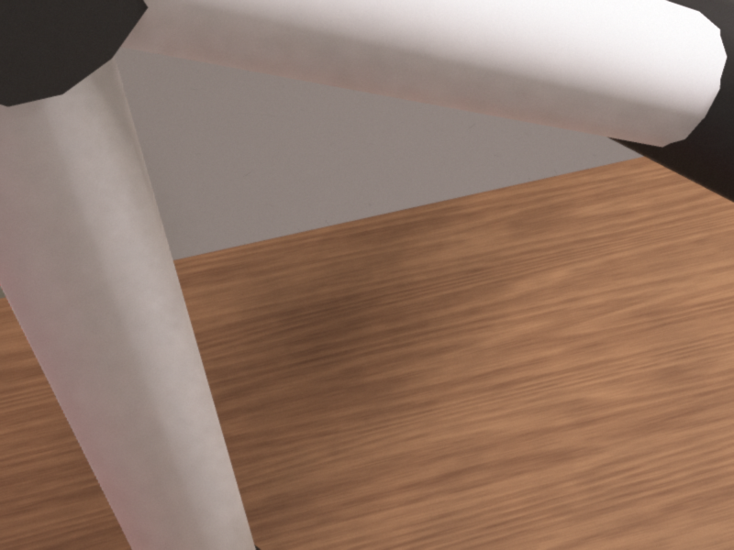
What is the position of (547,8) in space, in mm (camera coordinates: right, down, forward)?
(50, -74, 324)

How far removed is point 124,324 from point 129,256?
0.025 m

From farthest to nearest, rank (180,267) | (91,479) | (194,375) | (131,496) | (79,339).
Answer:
(180,267) → (91,479) → (131,496) → (194,375) → (79,339)

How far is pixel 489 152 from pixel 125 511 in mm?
1485

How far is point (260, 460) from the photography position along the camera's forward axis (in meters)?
0.701

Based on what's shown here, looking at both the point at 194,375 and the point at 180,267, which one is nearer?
the point at 194,375

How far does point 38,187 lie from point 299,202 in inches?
59.91

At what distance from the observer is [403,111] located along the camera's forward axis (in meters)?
1.911

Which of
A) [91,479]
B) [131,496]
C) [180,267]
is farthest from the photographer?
[180,267]

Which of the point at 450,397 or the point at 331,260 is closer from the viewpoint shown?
the point at 450,397

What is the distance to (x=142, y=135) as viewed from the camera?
1.885 meters

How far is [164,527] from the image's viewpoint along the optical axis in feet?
1.391

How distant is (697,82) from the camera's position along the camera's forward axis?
14.77 inches

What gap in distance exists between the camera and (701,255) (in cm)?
79.5

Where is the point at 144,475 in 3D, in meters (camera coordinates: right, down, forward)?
(-0.075, 0.067, 0.390)

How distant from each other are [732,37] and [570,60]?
0.085 meters

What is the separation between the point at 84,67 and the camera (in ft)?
0.796

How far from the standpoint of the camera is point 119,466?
0.386 meters

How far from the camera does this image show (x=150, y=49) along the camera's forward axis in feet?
0.874

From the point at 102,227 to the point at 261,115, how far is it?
5.377 ft

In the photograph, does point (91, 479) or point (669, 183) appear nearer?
point (91, 479)

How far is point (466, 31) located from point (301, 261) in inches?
19.68

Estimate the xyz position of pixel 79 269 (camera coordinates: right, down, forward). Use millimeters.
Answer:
(-74, -1, 299)
